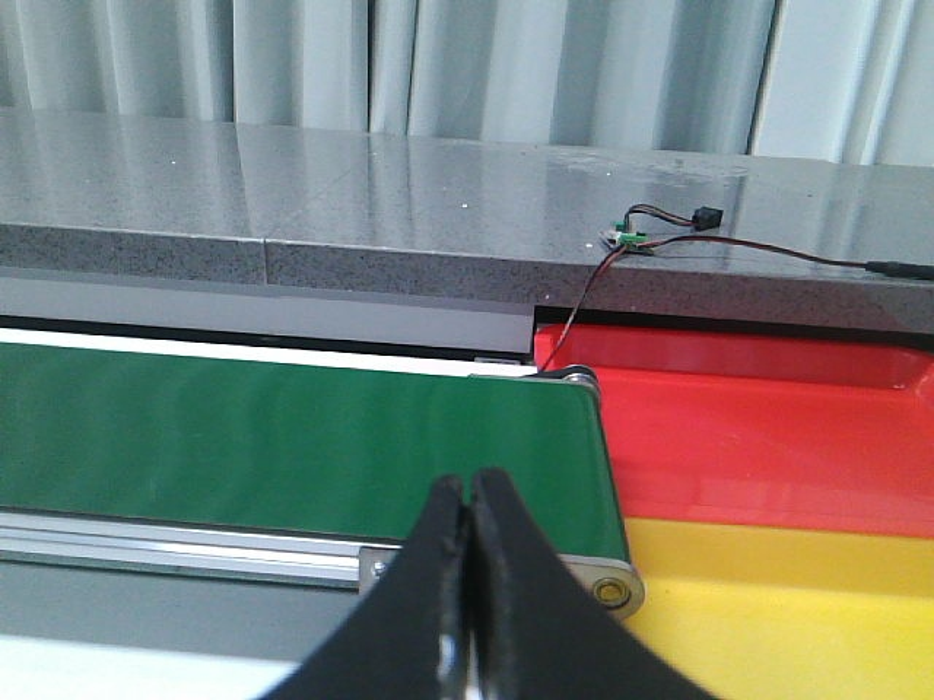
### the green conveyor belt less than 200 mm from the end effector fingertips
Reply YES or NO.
NO

